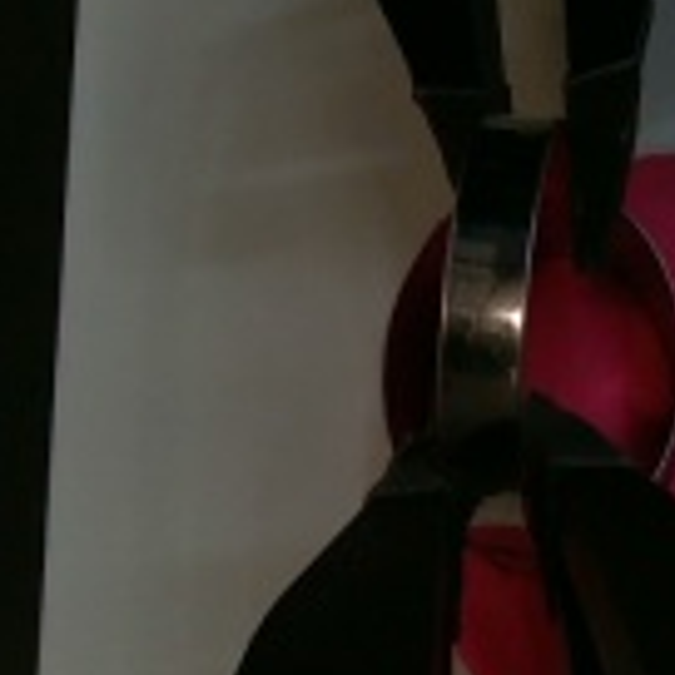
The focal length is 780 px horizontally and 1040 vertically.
- greater camera distance (the point at (91, 488), the point at (310, 632)): the point at (91, 488)
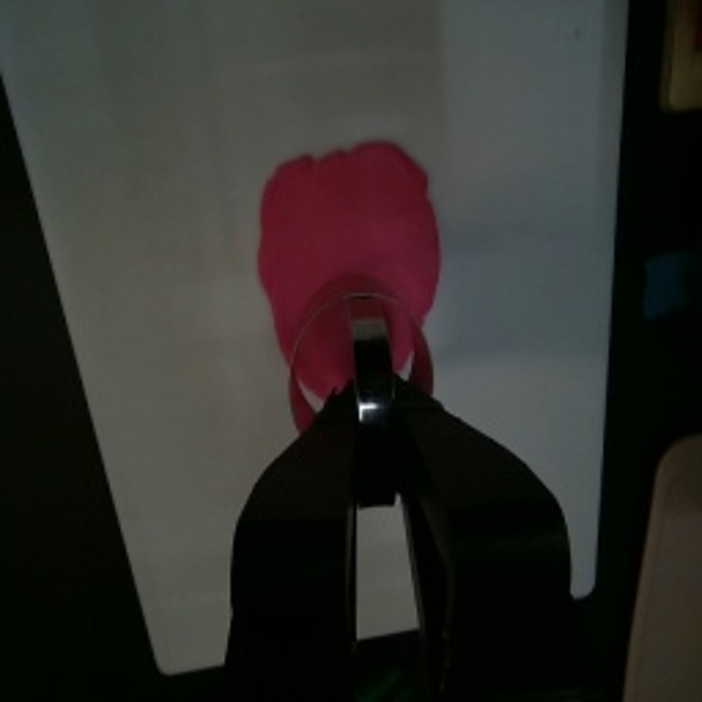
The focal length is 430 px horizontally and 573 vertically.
- greater camera distance (the point at (272, 500), the point at (278, 111)): the point at (278, 111)
